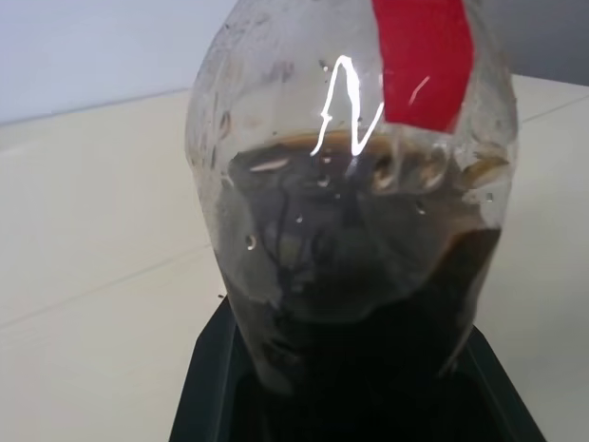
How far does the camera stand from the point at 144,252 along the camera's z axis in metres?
0.225

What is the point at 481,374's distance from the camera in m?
0.065

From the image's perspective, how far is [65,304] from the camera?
0.629 ft

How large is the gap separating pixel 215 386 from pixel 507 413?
4.8 cm

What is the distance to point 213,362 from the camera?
64 mm

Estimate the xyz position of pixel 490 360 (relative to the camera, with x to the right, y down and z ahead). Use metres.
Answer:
(0.037, 0.026, 0.069)

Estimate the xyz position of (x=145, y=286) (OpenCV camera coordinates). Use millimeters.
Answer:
(-80, 35, 201)

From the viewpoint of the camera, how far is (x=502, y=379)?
6.7cm

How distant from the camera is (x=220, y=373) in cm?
6.2

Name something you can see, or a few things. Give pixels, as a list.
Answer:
- bottle (356, 195)
- drink (361, 278)

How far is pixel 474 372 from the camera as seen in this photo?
6.5cm

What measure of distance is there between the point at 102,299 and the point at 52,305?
0.025 m

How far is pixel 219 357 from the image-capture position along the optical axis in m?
0.065
